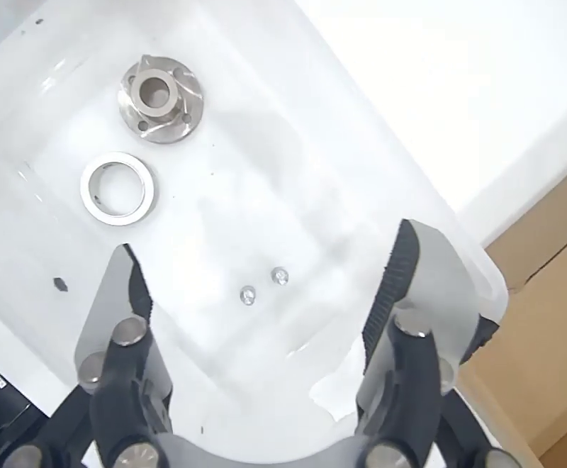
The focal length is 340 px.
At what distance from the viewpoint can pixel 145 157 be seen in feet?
0.804

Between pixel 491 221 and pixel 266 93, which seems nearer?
pixel 266 93

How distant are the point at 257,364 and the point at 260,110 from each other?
0.648ft

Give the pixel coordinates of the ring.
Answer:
(119,190)

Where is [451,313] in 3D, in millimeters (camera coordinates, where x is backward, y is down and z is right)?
(-88, 21, 42)

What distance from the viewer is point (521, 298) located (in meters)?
0.295

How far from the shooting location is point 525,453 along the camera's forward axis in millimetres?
249

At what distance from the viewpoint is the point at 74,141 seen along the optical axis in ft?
0.774

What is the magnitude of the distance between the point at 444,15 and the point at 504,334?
272mm

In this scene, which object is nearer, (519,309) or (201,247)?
(201,247)

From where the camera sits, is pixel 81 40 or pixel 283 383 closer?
pixel 81 40

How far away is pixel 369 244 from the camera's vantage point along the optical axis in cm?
27.4

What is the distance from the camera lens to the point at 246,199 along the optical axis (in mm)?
258

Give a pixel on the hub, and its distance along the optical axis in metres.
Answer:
[160,100], 0.232 metres

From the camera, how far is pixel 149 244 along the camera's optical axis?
0.826 feet

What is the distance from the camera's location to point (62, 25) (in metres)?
0.215

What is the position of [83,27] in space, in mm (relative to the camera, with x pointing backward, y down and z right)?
(-227, -146, -144)

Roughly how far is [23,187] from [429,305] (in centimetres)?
27.4

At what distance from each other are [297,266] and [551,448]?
0.975 feet
